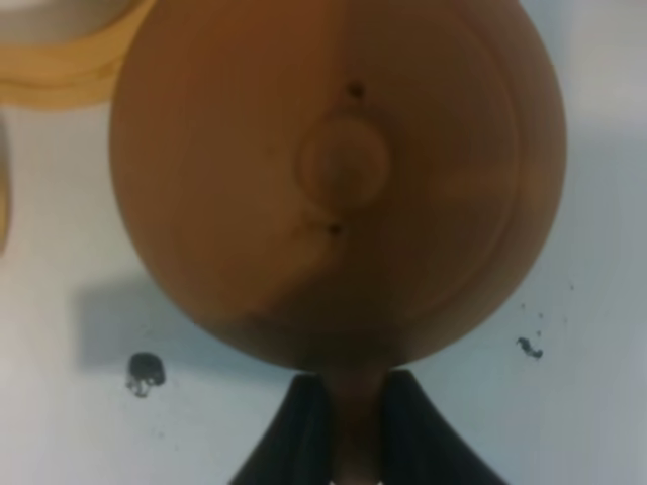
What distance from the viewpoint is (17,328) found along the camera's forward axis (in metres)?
0.150

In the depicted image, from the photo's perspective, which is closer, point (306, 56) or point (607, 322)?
point (306, 56)

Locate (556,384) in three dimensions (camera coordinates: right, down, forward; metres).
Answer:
(0.069, 0.042, 0.186)

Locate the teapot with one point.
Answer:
(344, 171)

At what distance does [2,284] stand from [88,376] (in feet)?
0.099

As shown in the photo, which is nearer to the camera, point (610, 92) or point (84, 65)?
point (84, 65)

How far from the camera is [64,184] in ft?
0.489

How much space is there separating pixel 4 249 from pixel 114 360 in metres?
0.037

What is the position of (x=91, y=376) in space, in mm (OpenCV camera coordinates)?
(-59, 33, 155)

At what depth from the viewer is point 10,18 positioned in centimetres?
11.4

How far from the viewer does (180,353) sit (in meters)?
0.160

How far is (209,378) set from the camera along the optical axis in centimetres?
16.2

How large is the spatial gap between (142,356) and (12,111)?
66 mm

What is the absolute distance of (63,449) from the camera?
15.6cm

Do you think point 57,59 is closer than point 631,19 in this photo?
Yes

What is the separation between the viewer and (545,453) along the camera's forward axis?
188 mm

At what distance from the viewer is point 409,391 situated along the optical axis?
10.5cm

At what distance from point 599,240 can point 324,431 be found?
0.121 meters
